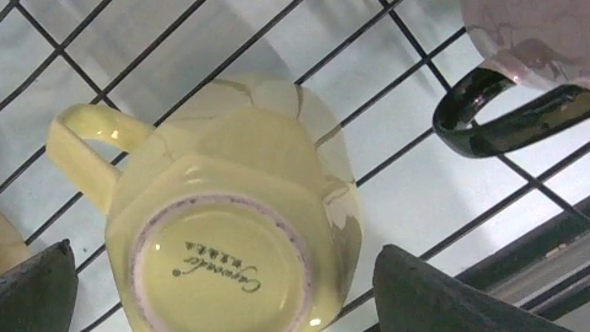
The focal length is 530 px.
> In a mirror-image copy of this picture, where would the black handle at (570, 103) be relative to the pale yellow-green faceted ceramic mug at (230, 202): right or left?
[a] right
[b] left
b
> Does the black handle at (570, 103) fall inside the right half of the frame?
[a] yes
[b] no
a
